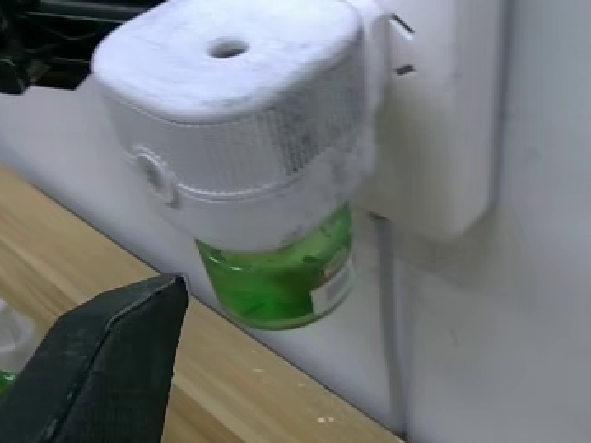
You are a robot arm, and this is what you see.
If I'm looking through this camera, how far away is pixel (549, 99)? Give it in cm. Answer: Somewhere near 18.4 cm.
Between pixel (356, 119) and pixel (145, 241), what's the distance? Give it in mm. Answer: Roughly 368 mm in a straight line.
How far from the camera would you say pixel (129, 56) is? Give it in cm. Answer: Roughly 15.2 cm from the viewpoint.
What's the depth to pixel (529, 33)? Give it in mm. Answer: It's about 178 mm away.
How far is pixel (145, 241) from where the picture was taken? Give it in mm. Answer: The depth is 501 mm.
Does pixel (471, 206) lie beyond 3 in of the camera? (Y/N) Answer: Y
